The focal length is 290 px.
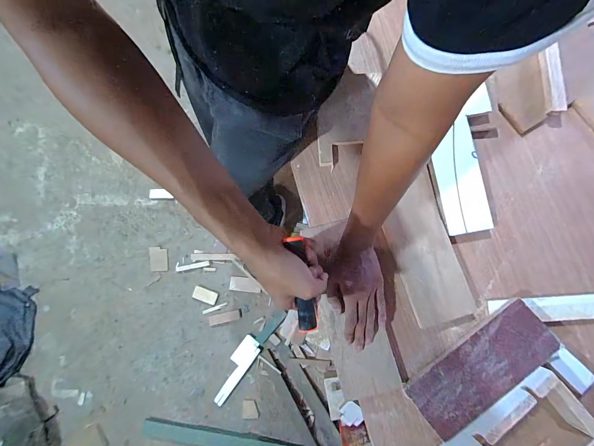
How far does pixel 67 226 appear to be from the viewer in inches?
50.73

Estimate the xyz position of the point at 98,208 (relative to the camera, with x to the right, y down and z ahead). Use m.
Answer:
(-0.883, -0.064, 1.304)

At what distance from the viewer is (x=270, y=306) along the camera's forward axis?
1.210 metres

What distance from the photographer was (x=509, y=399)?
44.4cm

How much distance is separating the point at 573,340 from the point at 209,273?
1124 millimetres

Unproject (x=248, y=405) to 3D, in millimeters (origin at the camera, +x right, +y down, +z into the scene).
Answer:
(-190, 714, 1150)

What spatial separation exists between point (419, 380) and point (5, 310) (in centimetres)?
154.7

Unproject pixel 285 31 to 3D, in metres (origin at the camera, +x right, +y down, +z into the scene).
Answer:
(-0.014, -0.230, 0.353)

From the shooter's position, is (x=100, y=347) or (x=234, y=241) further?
(x=100, y=347)

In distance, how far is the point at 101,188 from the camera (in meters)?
1.319

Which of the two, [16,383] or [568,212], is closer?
[568,212]

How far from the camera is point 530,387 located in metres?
0.438

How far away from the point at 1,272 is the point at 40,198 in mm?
341

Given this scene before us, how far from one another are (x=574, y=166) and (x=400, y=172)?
497 mm

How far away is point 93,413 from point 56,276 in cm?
57.9

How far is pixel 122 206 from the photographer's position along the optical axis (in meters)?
1.305

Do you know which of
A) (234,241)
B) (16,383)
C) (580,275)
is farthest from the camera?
(16,383)

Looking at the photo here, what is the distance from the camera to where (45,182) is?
4.376 feet

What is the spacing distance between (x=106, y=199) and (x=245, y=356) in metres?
0.918

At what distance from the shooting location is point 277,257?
300mm

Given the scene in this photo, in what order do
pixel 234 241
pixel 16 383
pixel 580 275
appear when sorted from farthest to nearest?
pixel 16 383 > pixel 580 275 > pixel 234 241

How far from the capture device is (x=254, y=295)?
1230mm

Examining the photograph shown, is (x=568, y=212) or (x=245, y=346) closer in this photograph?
(x=568, y=212)
